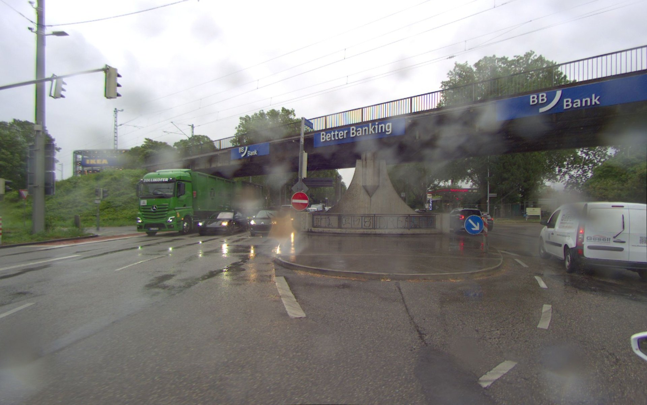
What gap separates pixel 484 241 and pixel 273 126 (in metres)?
7.57

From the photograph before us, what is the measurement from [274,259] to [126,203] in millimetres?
28776

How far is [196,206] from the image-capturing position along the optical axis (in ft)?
70.7

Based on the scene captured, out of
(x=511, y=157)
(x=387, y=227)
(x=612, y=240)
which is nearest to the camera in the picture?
(x=612, y=240)

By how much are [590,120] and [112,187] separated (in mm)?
40725

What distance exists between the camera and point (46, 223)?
17.5 meters

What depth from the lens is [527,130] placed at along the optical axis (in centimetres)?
1700

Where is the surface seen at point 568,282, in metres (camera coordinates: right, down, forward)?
(5.70, 1.76, 7.79)

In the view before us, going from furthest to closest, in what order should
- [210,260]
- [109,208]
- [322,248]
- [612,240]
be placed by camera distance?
1. [109,208]
2. [322,248]
3. [210,260]
4. [612,240]

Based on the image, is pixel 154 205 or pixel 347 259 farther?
pixel 154 205

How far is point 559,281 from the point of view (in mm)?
7939

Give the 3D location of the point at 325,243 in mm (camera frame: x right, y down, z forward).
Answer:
(-24, 1211, 10845)

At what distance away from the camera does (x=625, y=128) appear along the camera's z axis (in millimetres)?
16247

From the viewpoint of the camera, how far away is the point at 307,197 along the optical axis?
11.0m

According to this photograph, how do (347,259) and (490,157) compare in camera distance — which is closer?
(347,259)

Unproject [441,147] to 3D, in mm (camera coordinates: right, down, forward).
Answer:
(7626, -3646, 21857)

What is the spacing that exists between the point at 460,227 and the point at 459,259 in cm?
99

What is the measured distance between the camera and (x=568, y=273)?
7.93 metres

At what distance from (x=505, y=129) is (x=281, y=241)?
614 inches

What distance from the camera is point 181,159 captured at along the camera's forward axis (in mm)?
34497

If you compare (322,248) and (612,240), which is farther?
(322,248)

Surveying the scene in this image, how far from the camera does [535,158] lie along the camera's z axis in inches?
1691

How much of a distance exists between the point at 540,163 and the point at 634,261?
44864mm
